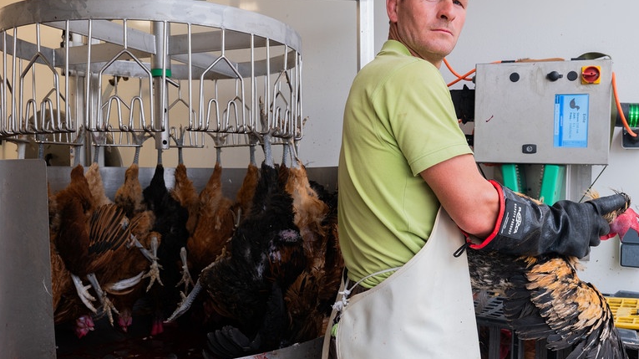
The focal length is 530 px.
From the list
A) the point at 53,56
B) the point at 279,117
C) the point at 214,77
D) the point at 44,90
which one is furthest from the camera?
the point at 44,90

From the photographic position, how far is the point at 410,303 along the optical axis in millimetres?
1024

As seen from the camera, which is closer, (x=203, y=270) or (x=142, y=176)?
(x=203, y=270)

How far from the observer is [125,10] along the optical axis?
3.97 ft

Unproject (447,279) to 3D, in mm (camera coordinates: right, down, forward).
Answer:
(261, 203, 1065)

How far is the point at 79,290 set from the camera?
1.53 metres

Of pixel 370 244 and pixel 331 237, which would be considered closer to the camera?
pixel 370 244

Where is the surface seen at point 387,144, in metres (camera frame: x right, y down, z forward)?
(0.14, -0.07, 1.06)

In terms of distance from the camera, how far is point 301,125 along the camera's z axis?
1.62 metres

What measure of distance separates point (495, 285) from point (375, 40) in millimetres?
1554

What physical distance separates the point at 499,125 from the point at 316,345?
3.13ft

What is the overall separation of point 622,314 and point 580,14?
1187mm

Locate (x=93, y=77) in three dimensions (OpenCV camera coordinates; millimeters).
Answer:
(-994, -451, 2406)

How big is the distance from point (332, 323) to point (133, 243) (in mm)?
780

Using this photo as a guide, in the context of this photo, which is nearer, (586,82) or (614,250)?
(586,82)

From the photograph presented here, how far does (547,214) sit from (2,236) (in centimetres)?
112

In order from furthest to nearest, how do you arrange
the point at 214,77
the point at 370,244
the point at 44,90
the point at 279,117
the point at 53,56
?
the point at 44,90
the point at 214,77
the point at 53,56
the point at 279,117
the point at 370,244

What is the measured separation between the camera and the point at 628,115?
1750 millimetres

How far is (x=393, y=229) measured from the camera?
1.05 m

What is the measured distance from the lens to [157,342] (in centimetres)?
176

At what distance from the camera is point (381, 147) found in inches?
42.0

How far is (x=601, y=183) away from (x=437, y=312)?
130 centimetres

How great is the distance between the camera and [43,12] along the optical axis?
48.6 inches
